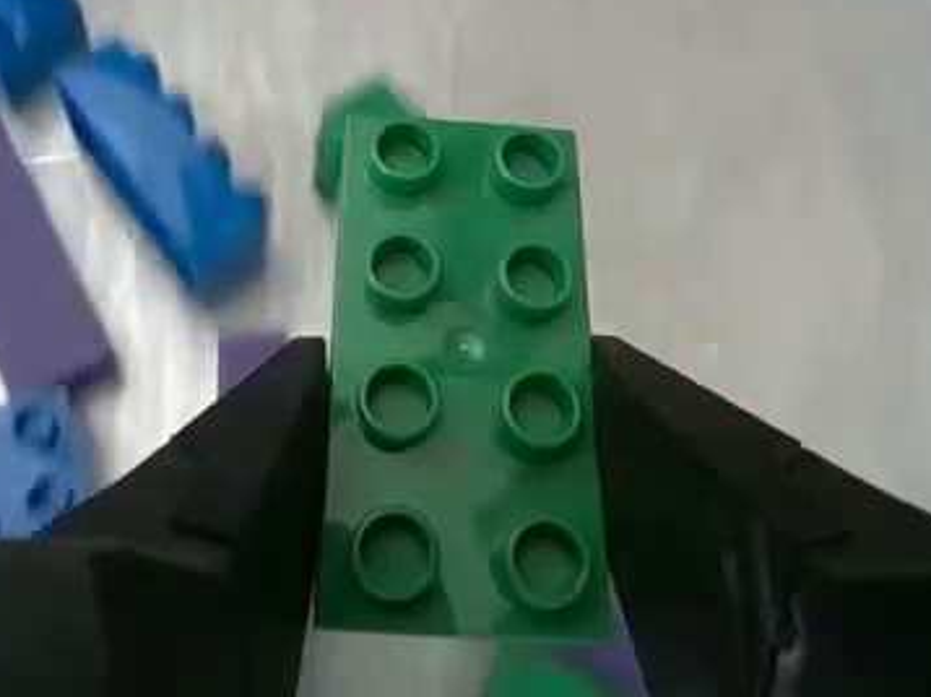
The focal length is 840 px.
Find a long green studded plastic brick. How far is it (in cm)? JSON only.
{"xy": [461, 544], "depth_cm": 9.1}
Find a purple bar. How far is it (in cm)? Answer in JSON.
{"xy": [22, 289], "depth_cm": 19.9}
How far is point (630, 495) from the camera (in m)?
0.084
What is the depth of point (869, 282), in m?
0.241
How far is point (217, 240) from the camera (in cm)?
19.6
